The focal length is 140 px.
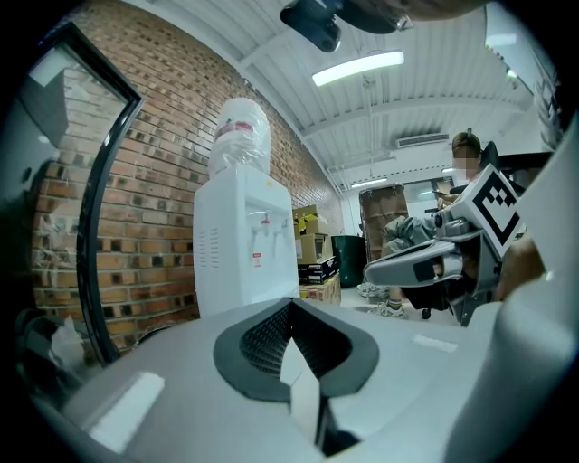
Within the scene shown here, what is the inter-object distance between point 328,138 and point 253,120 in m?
3.24

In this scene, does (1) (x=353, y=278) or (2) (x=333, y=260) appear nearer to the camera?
(2) (x=333, y=260)

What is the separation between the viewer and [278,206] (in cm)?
48.3

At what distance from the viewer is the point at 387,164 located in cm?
372.3

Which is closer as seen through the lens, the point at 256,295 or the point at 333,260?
the point at 256,295

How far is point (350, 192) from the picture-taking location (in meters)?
4.91

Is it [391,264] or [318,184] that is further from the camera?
[318,184]

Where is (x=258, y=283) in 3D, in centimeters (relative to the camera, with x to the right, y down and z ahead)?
(-9.0, 15.5, 38.3)

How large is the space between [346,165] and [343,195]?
1.40 metres

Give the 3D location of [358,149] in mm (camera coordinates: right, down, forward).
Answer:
(2013, -2347, 3332)

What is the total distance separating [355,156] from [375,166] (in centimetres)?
105.2

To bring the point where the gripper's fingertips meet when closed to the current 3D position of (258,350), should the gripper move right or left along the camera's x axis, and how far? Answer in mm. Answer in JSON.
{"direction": "left", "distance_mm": 26}

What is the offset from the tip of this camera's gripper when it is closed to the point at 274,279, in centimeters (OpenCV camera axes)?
(-5.6, 11.5, 34.1)

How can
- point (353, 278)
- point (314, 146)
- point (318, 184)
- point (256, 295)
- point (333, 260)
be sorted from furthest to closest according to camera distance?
point (314, 146), point (318, 184), point (353, 278), point (333, 260), point (256, 295)

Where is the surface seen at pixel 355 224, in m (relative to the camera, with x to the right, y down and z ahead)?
(2.502, -0.239, 4.841)

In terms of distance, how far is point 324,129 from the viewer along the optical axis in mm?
2346

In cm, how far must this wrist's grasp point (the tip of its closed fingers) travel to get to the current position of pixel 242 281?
23.6

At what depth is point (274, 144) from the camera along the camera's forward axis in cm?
138.1

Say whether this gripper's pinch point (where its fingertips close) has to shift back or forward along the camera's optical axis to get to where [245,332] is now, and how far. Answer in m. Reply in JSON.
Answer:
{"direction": "back", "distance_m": 0.051}

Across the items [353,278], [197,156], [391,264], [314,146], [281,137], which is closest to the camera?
[391,264]

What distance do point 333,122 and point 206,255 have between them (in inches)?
124.70

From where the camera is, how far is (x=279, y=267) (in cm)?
48.7

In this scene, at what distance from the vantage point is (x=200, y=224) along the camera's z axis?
0.42 m

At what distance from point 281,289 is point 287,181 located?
4.357 ft

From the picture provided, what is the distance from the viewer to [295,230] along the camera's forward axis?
3.629ft

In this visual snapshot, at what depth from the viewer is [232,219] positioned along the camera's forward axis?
0.33 metres

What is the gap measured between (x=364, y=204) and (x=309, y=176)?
137.4 cm
